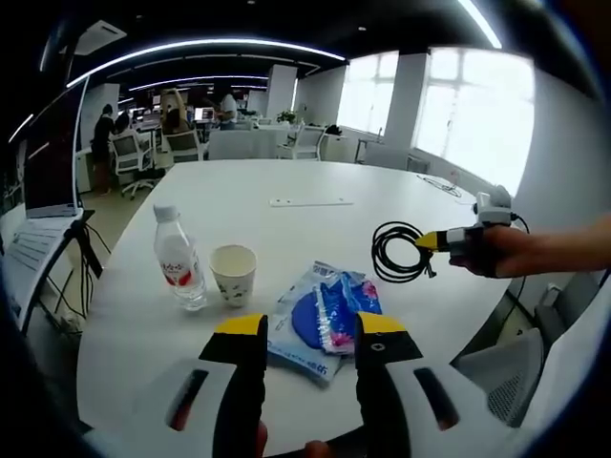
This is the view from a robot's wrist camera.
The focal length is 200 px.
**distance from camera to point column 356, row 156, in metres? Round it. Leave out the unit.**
3.38

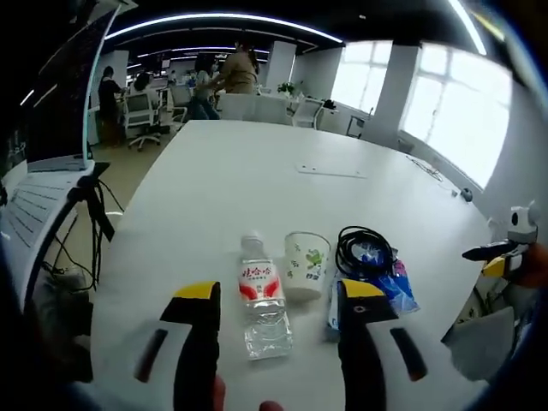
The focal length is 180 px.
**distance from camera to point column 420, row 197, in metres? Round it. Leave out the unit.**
0.62

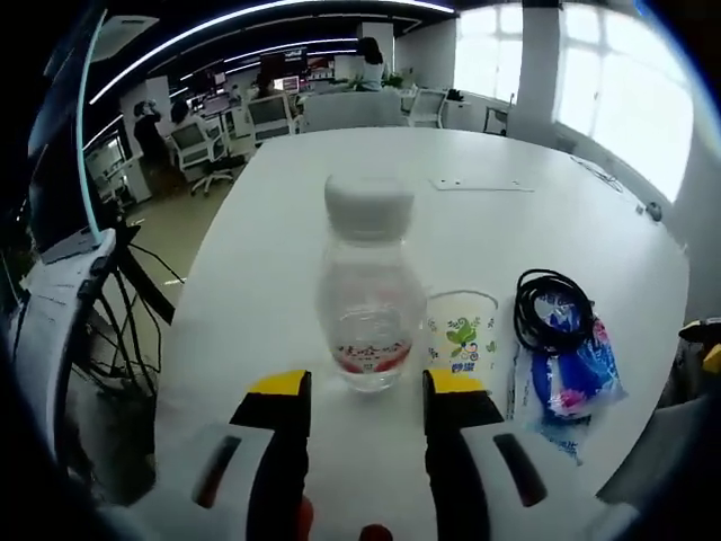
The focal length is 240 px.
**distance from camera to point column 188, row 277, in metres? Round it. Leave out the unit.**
0.28

